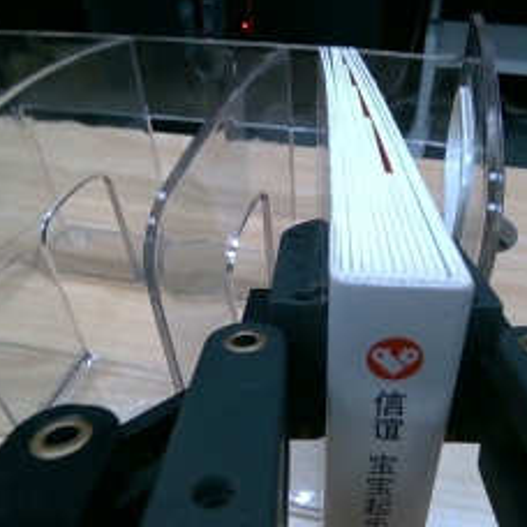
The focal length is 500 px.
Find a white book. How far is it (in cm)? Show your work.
Pixel: (398, 260)
Endpoints: (330, 286), (473, 286)
Size in pixels = 473 - 330 = 143 px
Real size ≈ 1.9 cm
Distance from the camera = focal length * real size / size in pixels = 500 * 1.9 / 143 = 6.6 cm
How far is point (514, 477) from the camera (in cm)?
6.9
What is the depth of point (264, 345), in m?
0.072
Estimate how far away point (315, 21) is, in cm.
146.6
